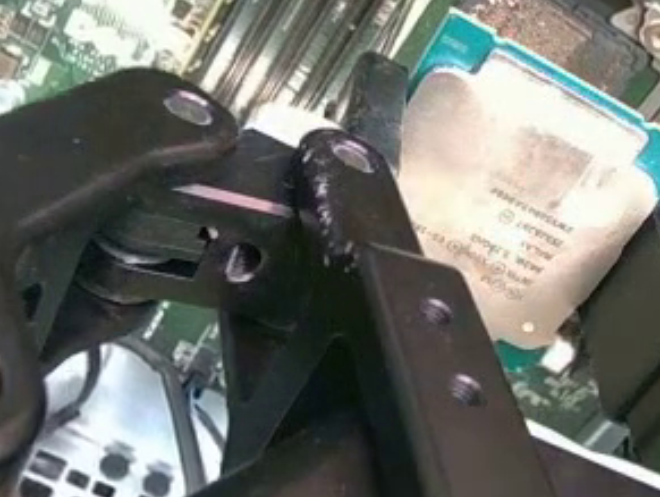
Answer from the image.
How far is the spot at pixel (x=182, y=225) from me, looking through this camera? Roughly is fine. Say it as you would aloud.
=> Eleven centimetres.
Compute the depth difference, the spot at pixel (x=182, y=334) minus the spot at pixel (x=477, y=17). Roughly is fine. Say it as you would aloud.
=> Seven centimetres.
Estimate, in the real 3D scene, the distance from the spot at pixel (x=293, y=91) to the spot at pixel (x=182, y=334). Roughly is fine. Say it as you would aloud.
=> Nine centimetres.
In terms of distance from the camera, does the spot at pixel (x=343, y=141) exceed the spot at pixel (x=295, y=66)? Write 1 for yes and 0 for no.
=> 0
